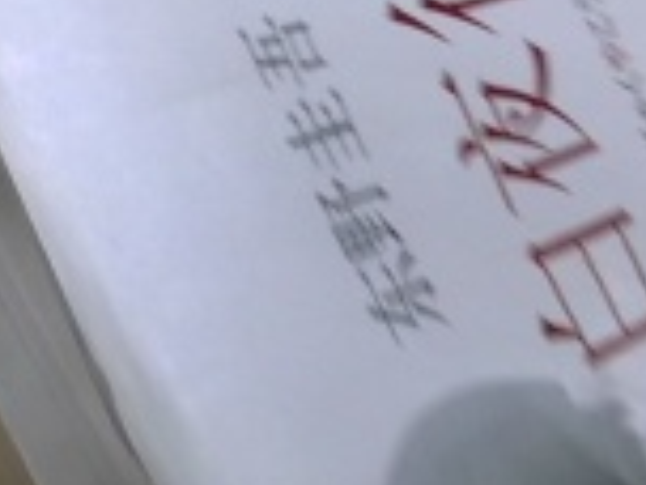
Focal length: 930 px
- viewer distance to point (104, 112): 9.7 cm
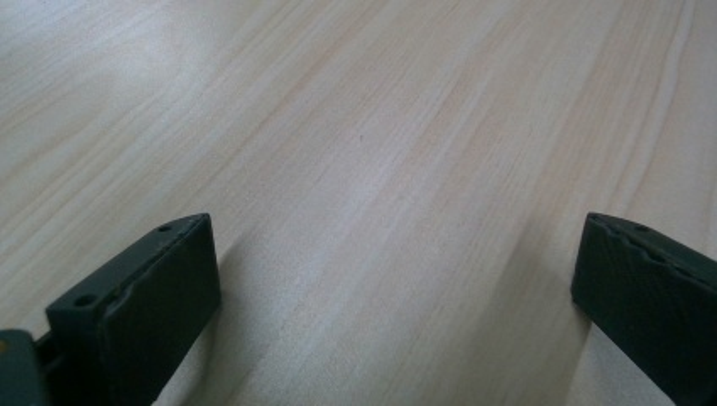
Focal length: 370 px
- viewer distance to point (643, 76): 13.1 cm
